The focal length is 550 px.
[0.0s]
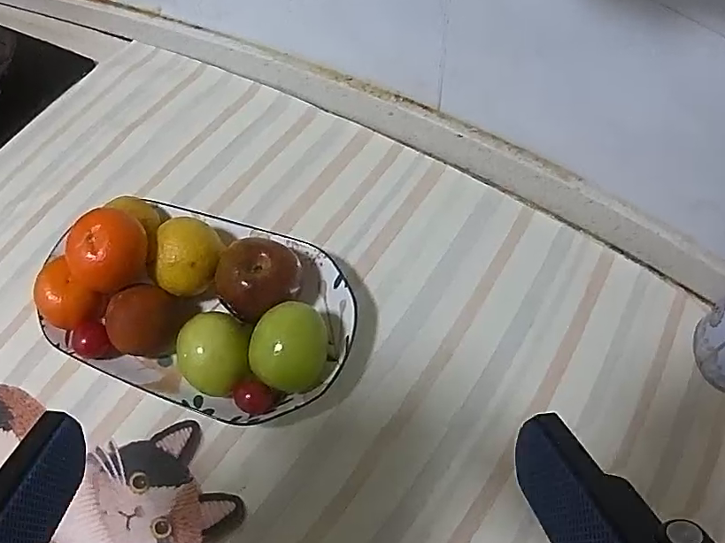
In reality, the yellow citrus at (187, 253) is 4.8cm wide.
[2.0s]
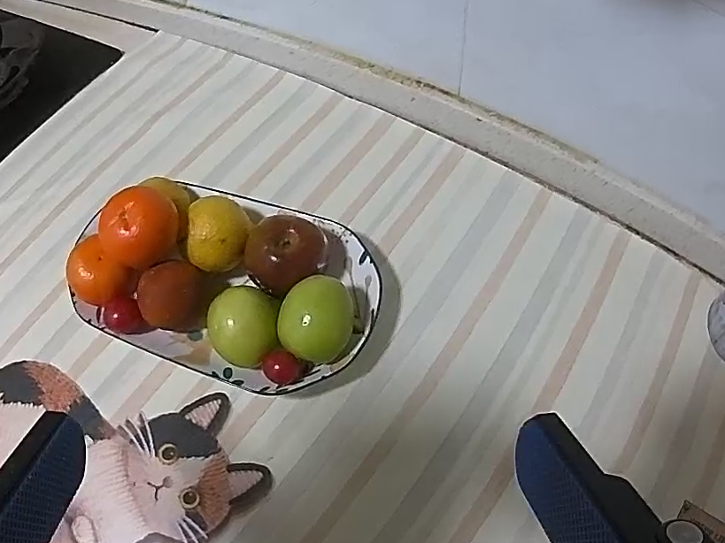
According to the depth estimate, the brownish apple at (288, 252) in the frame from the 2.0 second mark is 40.5cm from the camera.
